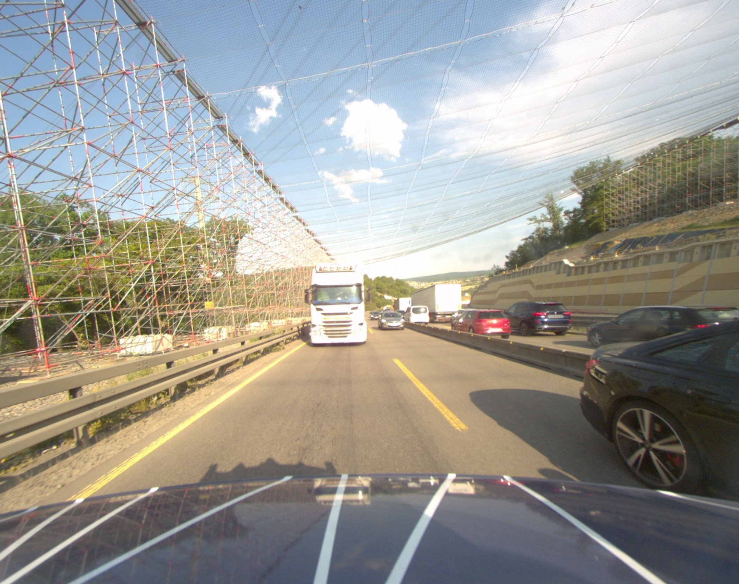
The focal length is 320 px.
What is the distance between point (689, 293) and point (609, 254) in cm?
2305

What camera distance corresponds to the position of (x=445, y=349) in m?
12.6

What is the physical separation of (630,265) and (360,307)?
7534cm

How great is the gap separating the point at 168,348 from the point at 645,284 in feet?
258

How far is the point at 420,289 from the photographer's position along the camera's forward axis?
41.0 meters

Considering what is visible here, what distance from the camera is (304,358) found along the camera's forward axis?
11132mm

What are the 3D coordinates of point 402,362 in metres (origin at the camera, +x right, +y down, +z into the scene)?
(0.97, 2.20, 9.76)

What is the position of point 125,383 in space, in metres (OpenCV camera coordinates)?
(-3.53, 1.30, 4.19)

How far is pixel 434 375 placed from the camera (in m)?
7.83

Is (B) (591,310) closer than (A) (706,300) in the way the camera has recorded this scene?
No

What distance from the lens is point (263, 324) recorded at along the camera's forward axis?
2956cm

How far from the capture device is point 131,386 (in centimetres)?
521

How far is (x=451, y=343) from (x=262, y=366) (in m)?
8.63

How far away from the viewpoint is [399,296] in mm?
66948

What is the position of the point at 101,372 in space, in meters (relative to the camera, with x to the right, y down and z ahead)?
(-9.36, 2.79, 10.08)

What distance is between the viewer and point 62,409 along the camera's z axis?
331 centimetres

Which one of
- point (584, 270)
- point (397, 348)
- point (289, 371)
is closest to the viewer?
point (289, 371)

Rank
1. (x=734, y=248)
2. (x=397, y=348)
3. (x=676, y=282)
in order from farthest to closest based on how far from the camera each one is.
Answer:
1. (x=676, y=282)
2. (x=734, y=248)
3. (x=397, y=348)

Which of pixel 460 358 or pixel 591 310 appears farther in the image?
pixel 591 310

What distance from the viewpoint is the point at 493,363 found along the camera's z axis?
365 inches

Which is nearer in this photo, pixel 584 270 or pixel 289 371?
pixel 289 371

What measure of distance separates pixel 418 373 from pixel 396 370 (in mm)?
699

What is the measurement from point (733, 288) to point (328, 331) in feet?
214
